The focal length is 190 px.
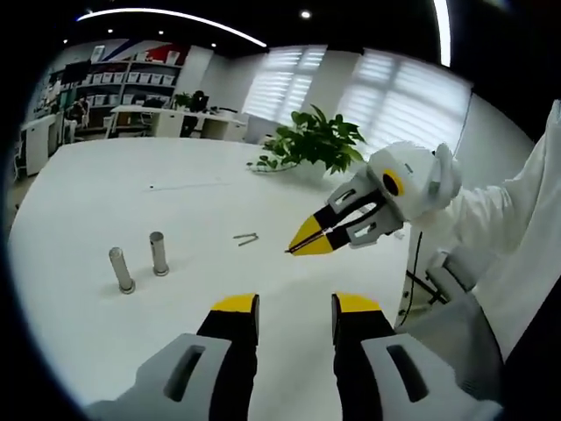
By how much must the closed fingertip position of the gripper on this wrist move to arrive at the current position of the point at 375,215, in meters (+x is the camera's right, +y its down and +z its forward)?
(0.088, -0.057, 0.073)

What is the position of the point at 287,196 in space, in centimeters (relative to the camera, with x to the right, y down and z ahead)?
(-1.7, -6.1, 63.1)

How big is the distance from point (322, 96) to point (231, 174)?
260.1 centimetres

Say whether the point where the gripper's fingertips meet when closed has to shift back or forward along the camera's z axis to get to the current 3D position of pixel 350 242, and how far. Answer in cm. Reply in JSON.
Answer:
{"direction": "forward", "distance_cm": 7.9}

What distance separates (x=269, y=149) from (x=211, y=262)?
67.0 centimetres

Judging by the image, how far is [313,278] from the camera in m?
0.330

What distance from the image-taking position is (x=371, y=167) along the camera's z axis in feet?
0.571

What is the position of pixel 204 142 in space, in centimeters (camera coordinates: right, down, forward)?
(-48.8, -39.8, 89.9)

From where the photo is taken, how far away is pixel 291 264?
343 mm

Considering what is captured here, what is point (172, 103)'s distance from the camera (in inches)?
94.01

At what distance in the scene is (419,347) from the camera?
0.144ft

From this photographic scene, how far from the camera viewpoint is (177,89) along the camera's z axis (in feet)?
10.939

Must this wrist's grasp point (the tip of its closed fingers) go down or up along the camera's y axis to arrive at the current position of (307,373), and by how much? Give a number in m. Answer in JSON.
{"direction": "down", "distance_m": 0.138}

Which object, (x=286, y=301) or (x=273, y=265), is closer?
(x=286, y=301)

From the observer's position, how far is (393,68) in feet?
5.563

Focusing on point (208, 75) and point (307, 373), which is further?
point (208, 75)

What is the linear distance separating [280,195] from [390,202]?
46.2cm

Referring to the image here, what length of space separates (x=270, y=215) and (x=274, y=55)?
4386 millimetres

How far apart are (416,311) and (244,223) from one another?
1.923 metres

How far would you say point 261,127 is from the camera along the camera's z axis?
62.57 inches

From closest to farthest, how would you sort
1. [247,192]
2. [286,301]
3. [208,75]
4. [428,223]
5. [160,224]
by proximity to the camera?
[428,223], [286,301], [160,224], [247,192], [208,75]

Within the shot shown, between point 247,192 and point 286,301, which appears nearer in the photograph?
point 286,301

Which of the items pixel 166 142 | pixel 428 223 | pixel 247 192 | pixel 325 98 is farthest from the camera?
pixel 325 98

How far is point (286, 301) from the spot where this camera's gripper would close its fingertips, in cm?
16.6

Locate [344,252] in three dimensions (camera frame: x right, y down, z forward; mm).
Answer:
(134, 97, 452)

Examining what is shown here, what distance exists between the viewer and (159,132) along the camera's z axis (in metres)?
1.995

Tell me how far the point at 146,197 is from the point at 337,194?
401mm
